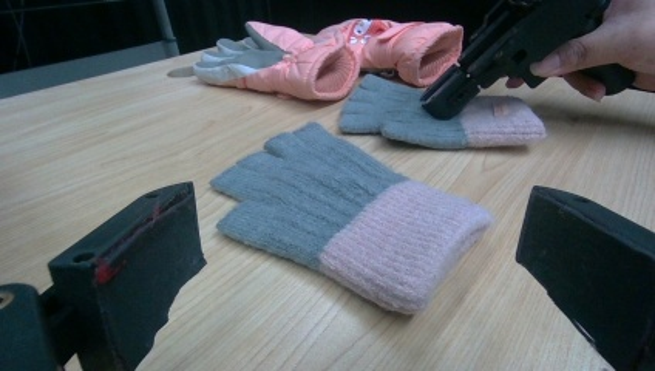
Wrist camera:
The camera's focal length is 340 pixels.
please estimate depth for the surface at x=110, y=163
Use cm. A rough figure will do. Just the number.
Answer: 26
At what distance from the camera does the surface at x=419, y=198 appear (cm)? A rough figure will do. Just the number.
Answer: 18
The surface at x=115, y=85: less than 80 centimetres from camera?
Answer: yes
depth of the surface at x=33, y=65
Use cm. A rough figure will do. Just the number.
Answer: 128
depth check: the surface at x=200, y=39 vs the surface at x=110, y=229, which is farther
Answer: surface at x=200, y=39
